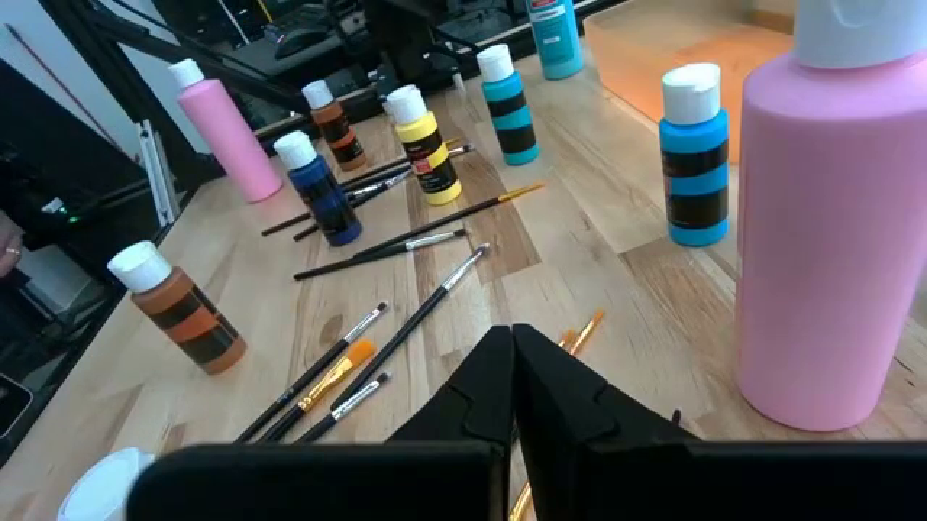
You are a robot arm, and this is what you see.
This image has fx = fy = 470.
Sliding the camera sideways to get the white cap at column 693, row 80 out of the shot quickest, which way should it move, left or right?
left
If a point cloud filter discards everything nearer than a cutoff distance, which of the tall pink bottle at column 204, row 100 or the white cap at column 693, row 80 could survive while the other is cut?
the tall pink bottle
After rotating this photo by 360 degrees, is the tall pink bottle at column 204, row 100 to the left or right of the yellow bottle at column 416, row 123?
left
Which wording, closer to or farther from, turns 'the white cap at column 693, row 80 is ___ the lens than the tall pink bottle at column 204, row 100' into an incorrect statement?
farther from
If the yellow bottle at column 416, row 123 were pushed sideways until it fit snugly against the tall pink bottle at column 204, row 100, which way would it travel in the photo, right or left?
left
